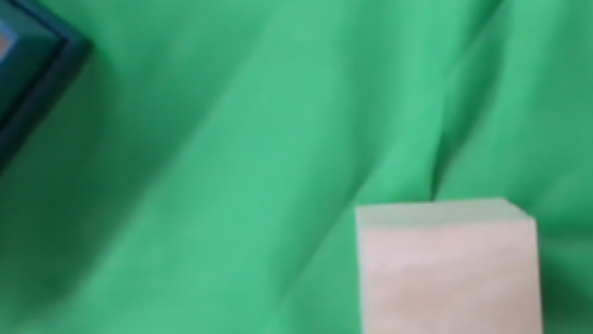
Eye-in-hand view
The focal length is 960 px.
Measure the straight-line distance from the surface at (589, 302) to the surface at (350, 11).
0.150 meters
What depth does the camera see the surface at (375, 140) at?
0.387 meters
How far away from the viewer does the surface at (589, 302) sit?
0.390 meters
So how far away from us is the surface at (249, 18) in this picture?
0.385 meters
